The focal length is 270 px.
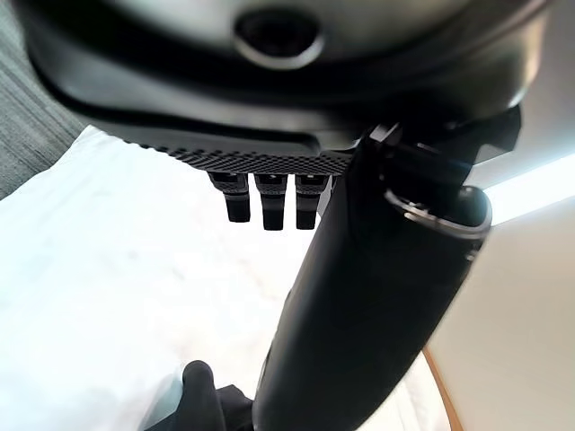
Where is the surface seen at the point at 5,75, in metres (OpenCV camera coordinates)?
(-0.821, -0.418, 0.746)

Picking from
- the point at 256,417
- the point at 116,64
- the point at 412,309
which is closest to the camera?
the point at 116,64

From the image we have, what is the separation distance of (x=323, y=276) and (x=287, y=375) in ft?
0.12

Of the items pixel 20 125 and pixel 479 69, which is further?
pixel 20 125

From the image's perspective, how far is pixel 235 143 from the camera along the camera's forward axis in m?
0.07

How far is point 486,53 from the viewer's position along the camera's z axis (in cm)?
4.3

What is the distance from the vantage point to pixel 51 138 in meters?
0.82

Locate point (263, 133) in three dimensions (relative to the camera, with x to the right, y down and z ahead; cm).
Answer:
(-0.8, -2.0, 6.1)

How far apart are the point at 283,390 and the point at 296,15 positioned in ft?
0.30

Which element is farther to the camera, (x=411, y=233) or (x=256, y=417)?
(x=256, y=417)

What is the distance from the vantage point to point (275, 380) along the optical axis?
0.286 ft

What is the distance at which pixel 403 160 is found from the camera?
6.0 centimetres

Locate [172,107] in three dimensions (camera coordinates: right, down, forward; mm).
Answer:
(-25, -23, 54)

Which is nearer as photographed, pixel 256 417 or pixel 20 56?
pixel 256 417

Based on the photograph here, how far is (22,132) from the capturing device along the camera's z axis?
742 mm

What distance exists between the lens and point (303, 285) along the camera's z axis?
0.08 m

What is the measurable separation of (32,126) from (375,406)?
3.604 feet

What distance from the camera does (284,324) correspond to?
8.6cm

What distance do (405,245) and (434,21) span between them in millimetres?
40

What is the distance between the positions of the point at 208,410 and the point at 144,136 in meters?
0.12

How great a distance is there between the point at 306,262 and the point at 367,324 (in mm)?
23

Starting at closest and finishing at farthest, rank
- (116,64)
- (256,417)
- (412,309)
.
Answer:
(116,64) < (412,309) < (256,417)

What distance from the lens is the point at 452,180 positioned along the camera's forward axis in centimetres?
6.1
